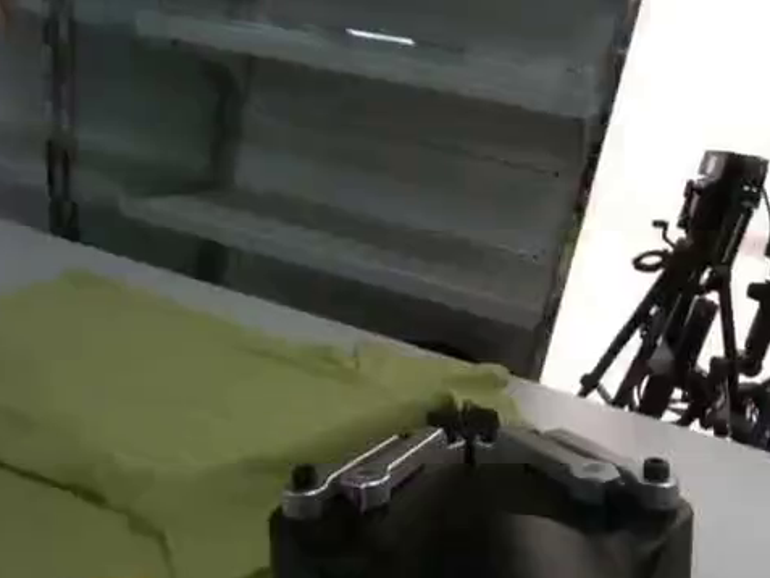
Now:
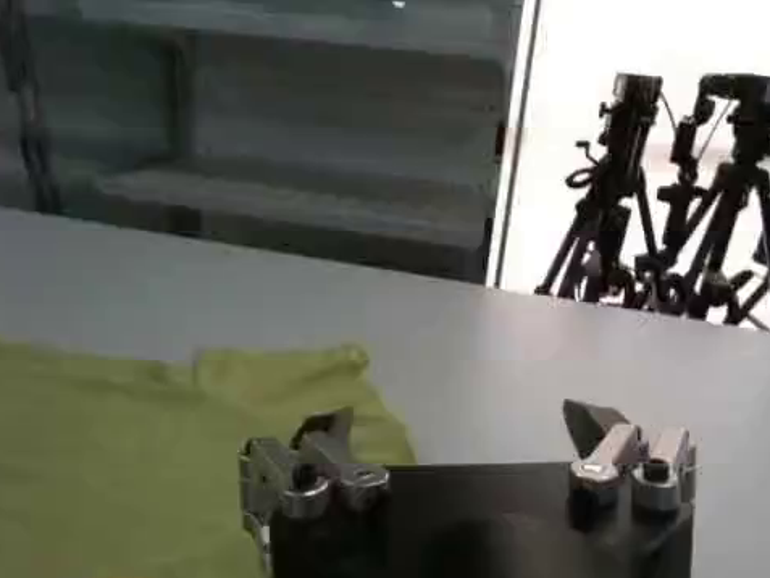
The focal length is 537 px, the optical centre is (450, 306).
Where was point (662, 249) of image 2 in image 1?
[743, 353]
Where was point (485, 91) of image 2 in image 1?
[553, 153]
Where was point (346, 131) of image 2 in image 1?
[396, 180]
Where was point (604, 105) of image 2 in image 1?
[692, 184]
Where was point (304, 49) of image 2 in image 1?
[363, 91]
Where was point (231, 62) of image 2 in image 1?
[286, 96]
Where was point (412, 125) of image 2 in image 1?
[468, 182]
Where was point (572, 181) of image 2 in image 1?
[640, 263]
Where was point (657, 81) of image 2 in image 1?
[764, 163]
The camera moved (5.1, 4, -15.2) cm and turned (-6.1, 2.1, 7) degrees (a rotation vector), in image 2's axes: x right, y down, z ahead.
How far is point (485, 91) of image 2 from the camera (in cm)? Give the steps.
Same point in image 1: (553, 153)
Lens distortion: small
With the camera's turn undone = (553, 153) rotated by (6.1, -2.1, -7) degrees = (513, 79)
Parallax in x = 513 - 485 = 28 px
Pixels from centre = 513 - 450 = 63 px
Depth = (focal length · move right - pixels from centre · move ahead) / parallax = (537 · 5.1 - 63 · (-15.2)) / 28 = (2738.7 - (-957.6)) / 28 = 3696.3 / 28 = 132.0 cm
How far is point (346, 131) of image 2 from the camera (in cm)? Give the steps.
Same point in image 1: (396, 180)
Lens distortion: small
With the camera's turn undone = (396, 180) rotated by (6.1, -2.1, -7) degrees = (355, 126)
Parallax in x = 355 - 346 = 9 px, too small to triangulate
Depth ≈ 142.2 cm
